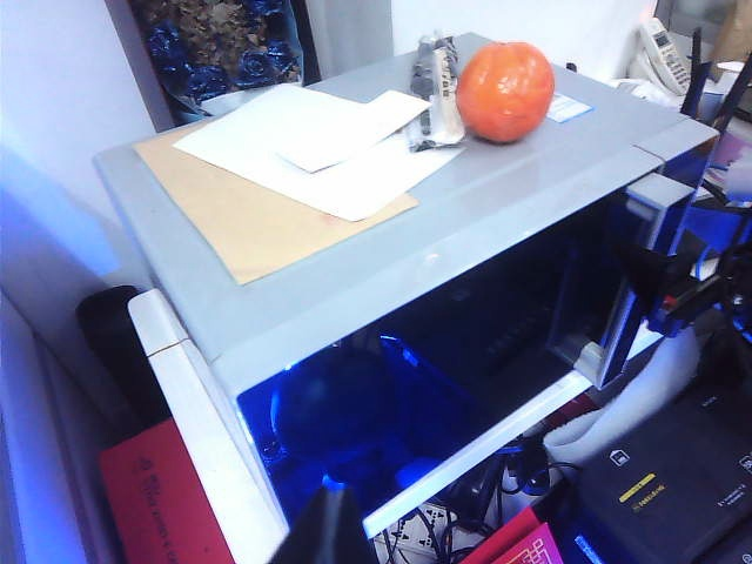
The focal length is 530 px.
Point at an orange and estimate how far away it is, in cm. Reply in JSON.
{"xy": [505, 89], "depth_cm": 40.2}
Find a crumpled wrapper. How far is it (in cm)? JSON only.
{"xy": [435, 73], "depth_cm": 53.0}
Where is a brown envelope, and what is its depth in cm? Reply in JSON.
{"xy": [241, 216], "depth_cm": 39.1}
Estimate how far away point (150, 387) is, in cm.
96.1
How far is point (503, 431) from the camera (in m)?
0.570
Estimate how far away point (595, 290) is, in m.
0.490
